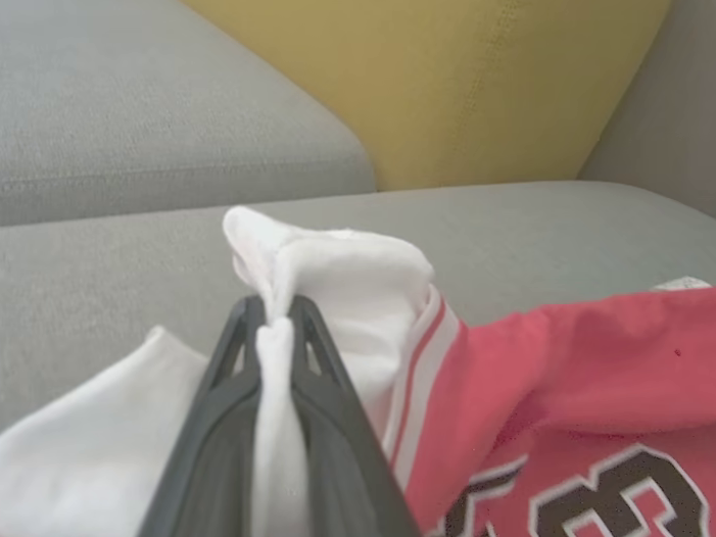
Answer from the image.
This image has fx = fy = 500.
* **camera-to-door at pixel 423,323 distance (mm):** no door in this image
* **the spot at pixel 688,428 depth (mm):** 254
* **the spot at pixel 649,101 depth from viewpoint (mm):** 726
* **pixel of the jersey:** 641,371
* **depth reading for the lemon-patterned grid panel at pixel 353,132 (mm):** no lemon-patterned grid panel in view
